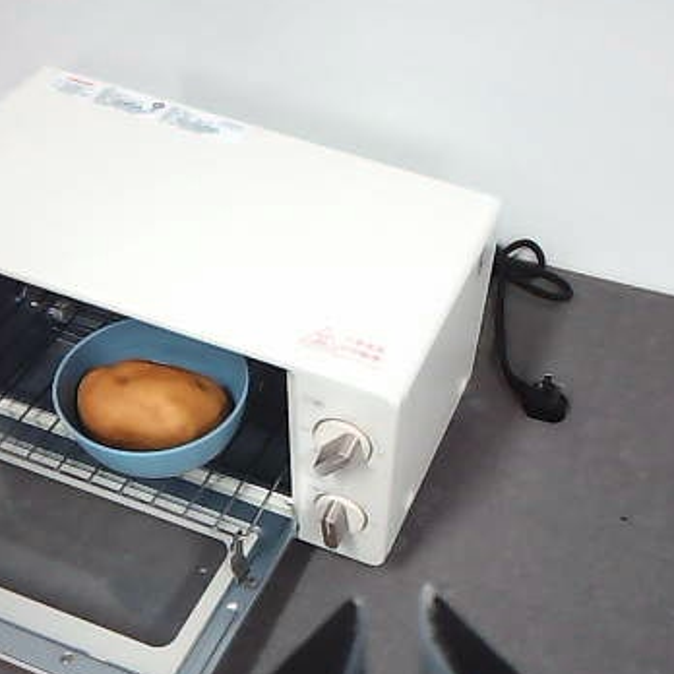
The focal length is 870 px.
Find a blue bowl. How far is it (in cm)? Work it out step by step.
Pixel: (119, 341)
Opposite edges: (57, 373), (236, 432)
Size in pixels = sqrt((236 - 57)^2 + (432 - 373)^2) = 188 px
Real size: about 11.6 cm
Distance = focal length * real size / size in pixels = 870 * 11.6 / 188 = 53.7 cm
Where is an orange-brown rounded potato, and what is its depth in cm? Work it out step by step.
Pixel: (136, 403)
Opposite edges: (78, 405), (229, 405)
Size in pixels = 229 - 78 = 151 px
Real size: about 9.2 cm
Distance = focal length * real size / size in pixels = 870 * 9.2 / 151 = 53.0 cm
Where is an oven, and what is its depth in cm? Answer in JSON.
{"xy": [91, 206], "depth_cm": 55.0}
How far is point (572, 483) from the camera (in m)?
0.707
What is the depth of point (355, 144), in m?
0.839
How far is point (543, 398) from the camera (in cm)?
74.6
